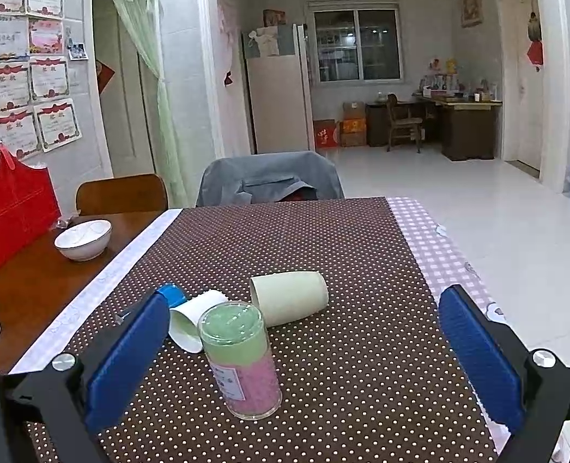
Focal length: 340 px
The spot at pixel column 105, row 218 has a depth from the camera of 40.0 inches.
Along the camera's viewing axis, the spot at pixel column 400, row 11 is 163.4 inches out.
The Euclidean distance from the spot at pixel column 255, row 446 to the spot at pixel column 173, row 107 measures 99.6 inches.
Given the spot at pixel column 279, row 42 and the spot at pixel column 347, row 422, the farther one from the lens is the spot at pixel column 279, row 42.
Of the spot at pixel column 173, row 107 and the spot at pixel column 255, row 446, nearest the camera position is the spot at pixel column 255, row 446.
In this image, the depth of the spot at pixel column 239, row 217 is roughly 35.4 inches.
